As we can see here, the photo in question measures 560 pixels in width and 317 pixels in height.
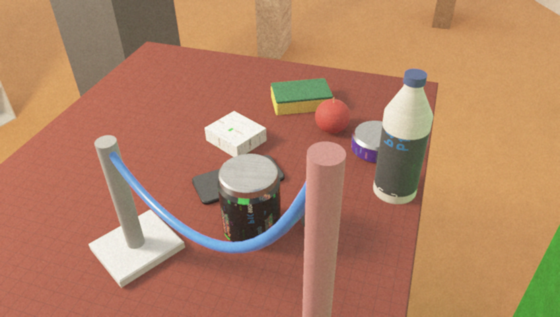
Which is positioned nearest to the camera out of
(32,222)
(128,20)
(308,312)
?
(308,312)

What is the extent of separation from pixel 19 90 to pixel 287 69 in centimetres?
209.1

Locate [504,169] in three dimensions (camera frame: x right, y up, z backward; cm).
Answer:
(95.4, -4.6, -205.3)

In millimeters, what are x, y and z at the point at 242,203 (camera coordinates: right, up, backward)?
(-49, -58, -628)

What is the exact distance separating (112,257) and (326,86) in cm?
52.4

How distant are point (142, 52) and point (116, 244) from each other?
623 mm

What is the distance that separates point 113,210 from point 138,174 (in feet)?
0.283

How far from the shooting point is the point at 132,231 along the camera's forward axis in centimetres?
64.7

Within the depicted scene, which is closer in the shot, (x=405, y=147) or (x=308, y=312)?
(x=308, y=312)

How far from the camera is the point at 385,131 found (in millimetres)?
691

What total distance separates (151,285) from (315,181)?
1.491 feet

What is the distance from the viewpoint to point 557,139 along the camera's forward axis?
221.2 centimetres

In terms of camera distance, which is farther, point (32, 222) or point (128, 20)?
point (128, 20)

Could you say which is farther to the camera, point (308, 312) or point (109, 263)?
point (109, 263)

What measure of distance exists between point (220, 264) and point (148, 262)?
9.6cm

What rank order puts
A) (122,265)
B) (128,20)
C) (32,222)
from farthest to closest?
(128,20) → (32,222) → (122,265)

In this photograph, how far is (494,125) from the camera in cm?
229.9

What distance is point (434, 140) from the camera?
87.30 inches

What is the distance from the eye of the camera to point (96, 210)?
2.459 feet

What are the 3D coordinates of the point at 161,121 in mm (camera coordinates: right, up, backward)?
(-230, 72, -936)

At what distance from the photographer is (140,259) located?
25.74 inches

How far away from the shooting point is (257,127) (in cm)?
86.5

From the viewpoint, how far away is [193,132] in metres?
0.906
